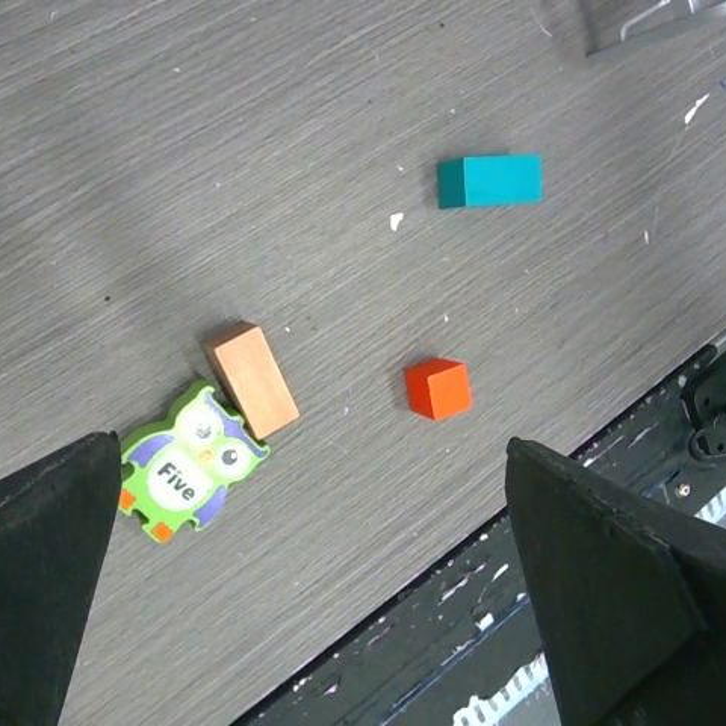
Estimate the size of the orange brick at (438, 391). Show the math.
Actual span ≈ 3.3 cm
Edges: (432, 358), (444, 418)
Apparent span = √((444 − 432)² + (418 − 358)²) = 61 px
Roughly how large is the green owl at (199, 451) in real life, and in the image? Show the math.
Actual span ≈ 6.7 cm
Edges: (130, 513), (238, 416)
Apparent span = √((238 − 130)² + (513 − 416)²) = 145 px
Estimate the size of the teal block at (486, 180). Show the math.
Actual span ≈ 5.5 cm
Edges: (439, 183), (540, 178)
Apparent span = √((540 − 439)² + (183 − 178)²) = 101 px
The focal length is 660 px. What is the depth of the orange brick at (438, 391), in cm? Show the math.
Distance from the camera = focal length × actual span ÷ apparent span = 660 × 3.3 ÷ 61 = 35.7 cm
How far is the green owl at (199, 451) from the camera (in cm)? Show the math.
Distance from the camera = focal length × actual span ÷ apparent span = 660 × 6.7 ÷ 145 = 30.5 cm
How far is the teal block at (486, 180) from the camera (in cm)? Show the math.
Distance from the camera = focal length × actual span ÷ apparent span = 660 × 5.5 ÷ 101 = 35.9 cm
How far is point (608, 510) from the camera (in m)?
0.10
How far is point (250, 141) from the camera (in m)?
0.31
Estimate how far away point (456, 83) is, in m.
0.35
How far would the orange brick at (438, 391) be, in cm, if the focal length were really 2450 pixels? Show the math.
Distance from the camera = focal length × actual span ÷ apparent span = 2450 × 3.3 ÷ 61 = 132.5 cm
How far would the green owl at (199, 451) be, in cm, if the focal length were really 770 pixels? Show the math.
Distance from the camera = focal length × actual span ÷ apparent span = 770 × 6.7 ÷ 145 = 35.6 cm
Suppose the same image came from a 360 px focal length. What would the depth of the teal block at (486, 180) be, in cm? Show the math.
Distance from the camera = focal length × actual span ÷ apparent span = 360 × 5.5 ÷ 101 = 19.6 cm
